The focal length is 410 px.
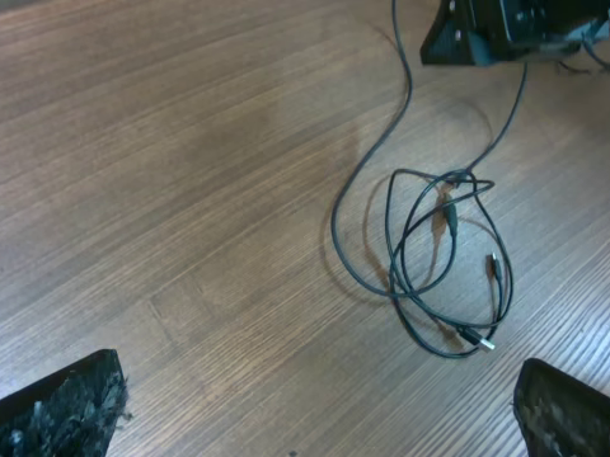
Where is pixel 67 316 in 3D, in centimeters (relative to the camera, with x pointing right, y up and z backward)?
(-17.5, -6.5, -31.2)

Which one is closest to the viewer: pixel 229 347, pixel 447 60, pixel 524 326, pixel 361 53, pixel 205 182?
pixel 447 60

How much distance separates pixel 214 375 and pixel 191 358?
2.2 centimetres

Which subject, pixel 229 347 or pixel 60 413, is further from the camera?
pixel 229 347

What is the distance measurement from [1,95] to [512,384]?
1.699 ft

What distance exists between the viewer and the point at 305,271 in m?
0.366

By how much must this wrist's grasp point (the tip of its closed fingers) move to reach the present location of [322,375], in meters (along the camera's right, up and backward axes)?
(0.011, -0.089, -0.248)

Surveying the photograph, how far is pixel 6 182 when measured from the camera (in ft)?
1.078

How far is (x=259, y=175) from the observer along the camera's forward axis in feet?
1.253

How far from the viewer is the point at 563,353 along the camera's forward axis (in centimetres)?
40.7

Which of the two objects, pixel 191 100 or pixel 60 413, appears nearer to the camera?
pixel 60 413

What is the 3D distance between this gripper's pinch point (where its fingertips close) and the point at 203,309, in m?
0.257

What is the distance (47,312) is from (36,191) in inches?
3.82

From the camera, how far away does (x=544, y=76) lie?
0.522 meters

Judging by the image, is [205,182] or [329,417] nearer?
[329,417]

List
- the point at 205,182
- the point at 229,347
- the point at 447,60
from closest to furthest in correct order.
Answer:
the point at 447,60, the point at 229,347, the point at 205,182

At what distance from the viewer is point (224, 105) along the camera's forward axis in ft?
1.294

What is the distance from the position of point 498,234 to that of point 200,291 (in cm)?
30.8

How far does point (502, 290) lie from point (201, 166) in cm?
31.6

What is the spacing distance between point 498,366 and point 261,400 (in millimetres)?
228

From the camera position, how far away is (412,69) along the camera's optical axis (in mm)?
467

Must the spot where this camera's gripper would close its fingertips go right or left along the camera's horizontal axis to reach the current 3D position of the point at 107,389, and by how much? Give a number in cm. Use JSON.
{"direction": "left", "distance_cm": 4.6}

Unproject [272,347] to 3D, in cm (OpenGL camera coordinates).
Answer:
(-2.6, -9.8, -34.0)

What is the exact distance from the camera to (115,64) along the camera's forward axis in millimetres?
380

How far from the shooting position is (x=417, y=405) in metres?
0.355

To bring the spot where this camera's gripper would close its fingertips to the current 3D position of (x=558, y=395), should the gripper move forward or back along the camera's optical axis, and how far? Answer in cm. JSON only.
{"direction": "back", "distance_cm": 1.9}

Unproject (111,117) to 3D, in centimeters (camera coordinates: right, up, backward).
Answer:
(-16.8, 9.6, -36.4)
